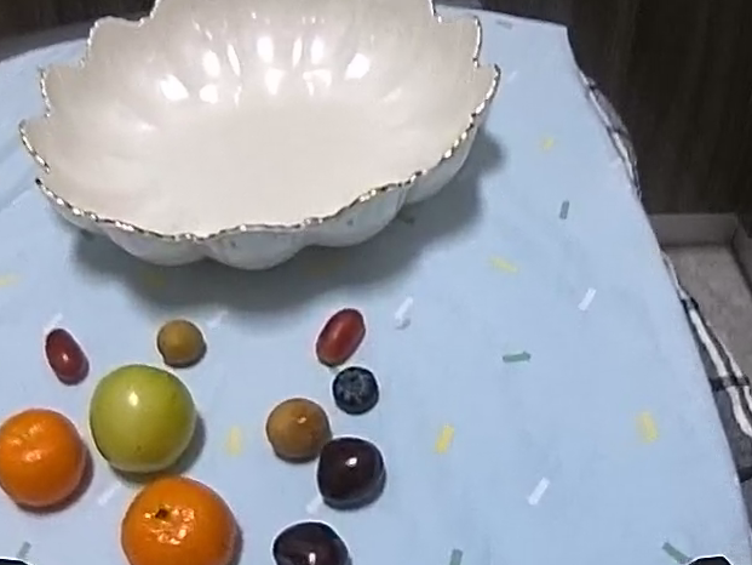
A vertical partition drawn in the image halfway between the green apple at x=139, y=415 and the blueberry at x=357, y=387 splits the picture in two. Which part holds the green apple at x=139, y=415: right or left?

Left

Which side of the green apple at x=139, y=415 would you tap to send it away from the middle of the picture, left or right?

Right

